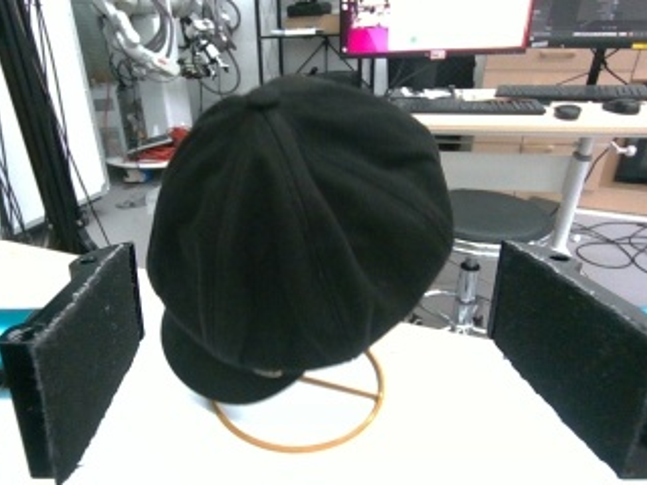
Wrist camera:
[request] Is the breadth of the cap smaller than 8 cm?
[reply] no
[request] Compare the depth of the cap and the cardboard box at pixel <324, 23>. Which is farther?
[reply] the cardboard box
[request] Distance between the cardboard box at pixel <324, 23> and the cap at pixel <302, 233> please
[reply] 302 cm
